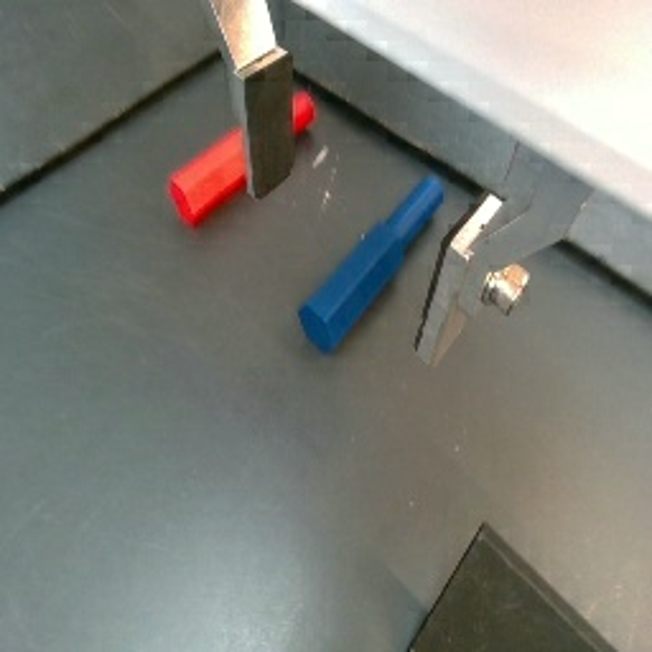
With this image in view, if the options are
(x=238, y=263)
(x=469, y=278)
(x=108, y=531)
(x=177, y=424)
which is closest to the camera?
(x=469, y=278)

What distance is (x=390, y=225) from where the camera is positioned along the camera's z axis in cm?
20.5

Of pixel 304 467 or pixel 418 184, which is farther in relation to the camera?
pixel 418 184

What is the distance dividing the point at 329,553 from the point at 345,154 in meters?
0.184

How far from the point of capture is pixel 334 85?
27.8 cm

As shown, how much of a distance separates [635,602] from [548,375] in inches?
2.84

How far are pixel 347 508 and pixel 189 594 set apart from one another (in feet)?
0.206

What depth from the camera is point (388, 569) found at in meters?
0.148

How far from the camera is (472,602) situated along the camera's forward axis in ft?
0.393

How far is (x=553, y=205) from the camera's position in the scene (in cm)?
8.8

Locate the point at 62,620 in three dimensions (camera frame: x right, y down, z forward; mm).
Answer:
(-90, 77, 139)

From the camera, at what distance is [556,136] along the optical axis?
0.064 meters

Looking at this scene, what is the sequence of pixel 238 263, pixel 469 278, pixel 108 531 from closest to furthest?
pixel 469 278, pixel 108 531, pixel 238 263

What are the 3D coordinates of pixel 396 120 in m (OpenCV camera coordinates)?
(0.050, -0.101, 0.258)

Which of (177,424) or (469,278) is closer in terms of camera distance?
(469,278)

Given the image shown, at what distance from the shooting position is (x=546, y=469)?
0.166 meters

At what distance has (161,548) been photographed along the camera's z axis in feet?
0.492

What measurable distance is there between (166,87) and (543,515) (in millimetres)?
300

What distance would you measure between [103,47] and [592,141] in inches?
11.39

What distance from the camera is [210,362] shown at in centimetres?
18.6

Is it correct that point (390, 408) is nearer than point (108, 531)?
No

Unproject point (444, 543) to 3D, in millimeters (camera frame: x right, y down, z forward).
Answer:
(48, 62, 152)

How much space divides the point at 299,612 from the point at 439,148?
0.681 feet
